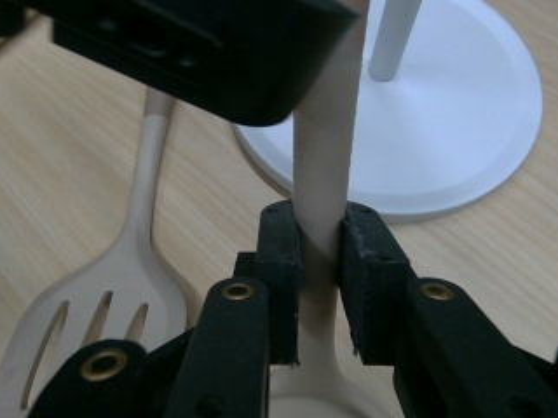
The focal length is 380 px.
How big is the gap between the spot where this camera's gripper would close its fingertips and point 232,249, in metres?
0.110

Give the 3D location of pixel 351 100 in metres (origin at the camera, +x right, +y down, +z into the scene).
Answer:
(0.013, -0.020, 0.069)

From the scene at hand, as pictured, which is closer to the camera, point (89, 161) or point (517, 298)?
point (517, 298)

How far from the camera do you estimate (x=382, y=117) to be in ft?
0.777

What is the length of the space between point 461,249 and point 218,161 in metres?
0.153

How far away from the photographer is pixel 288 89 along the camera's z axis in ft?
0.194

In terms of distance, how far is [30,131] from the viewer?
0.247 meters

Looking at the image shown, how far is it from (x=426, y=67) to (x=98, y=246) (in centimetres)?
23.6

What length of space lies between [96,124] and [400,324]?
9.43 inches

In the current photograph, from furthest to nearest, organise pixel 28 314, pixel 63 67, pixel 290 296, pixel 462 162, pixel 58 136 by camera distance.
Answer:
1. pixel 63 67
2. pixel 58 136
3. pixel 462 162
4. pixel 28 314
5. pixel 290 296

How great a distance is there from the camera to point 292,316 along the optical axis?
2.77 inches

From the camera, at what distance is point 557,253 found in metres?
0.213

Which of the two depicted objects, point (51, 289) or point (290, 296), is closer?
point (290, 296)

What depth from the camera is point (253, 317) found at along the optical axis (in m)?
0.061

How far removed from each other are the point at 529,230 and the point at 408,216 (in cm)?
7.3

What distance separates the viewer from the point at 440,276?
0.208 metres

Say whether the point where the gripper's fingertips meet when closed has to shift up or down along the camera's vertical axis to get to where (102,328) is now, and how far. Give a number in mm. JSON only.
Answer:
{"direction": "down", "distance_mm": 50}

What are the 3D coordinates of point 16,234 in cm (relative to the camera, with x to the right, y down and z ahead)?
(-15.2, 1.5, 22.0)

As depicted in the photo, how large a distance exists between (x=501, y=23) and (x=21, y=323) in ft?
1.134

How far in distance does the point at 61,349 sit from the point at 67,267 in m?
0.059

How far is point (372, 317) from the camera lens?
0.240 ft

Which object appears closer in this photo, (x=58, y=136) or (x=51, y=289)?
(x=51, y=289)

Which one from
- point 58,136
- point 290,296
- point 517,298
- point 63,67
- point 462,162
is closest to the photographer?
point 290,296

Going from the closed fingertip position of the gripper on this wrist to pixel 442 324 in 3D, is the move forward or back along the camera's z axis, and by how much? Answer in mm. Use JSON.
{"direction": "back", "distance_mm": 52}

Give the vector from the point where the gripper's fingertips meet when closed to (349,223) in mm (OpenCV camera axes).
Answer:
(5, -3, -32)

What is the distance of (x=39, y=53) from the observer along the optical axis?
0.273 m

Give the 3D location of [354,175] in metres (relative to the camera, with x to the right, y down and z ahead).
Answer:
(0.044, -0.020, 0.221)
